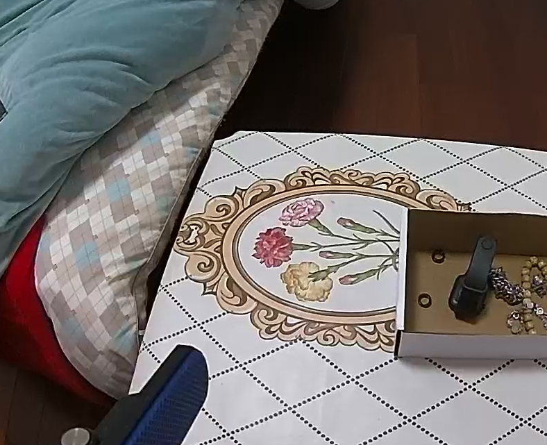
Who's closer to the camera, the spot at (x=523, y=167) or the spot at (x=451, y=88)? Answer in a sentence.
It looks like the spot at (x=523, y=167) is nearer.
Who's closer to the camera, the spot at (x=375, y=159) or the spot at (x=41, y=428)? Answer in a sentence.
It looks like the spot at (x=375, y=159) is nearer.
Who's closer to the camera, the spot at (x=380, y=303) or the spot at (x=537, y=89)? Answer in a sentence.
It looks like the spot at (x=380, y=303) is nearer.
Tell me the distance between the camera and the spot at (x=75, y=282). (in inches) No need to be exact. Tell me briefly.
17 inches.
The spot at (x=523, y=167) is how far from the spot at (x=375, y=159) (inches)? No need to be exact. Tell me briefly.
About 7 inches apart.
